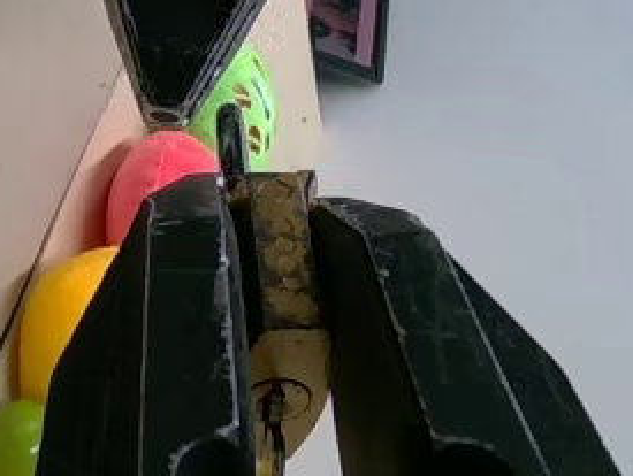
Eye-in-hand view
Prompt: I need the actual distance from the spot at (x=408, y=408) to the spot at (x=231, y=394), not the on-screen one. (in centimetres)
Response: approx. 1.3 cm

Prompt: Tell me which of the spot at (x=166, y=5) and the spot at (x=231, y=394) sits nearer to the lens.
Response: the spot at (x=231, y=394)

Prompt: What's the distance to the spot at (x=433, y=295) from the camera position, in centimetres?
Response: approx. 7.9 cm

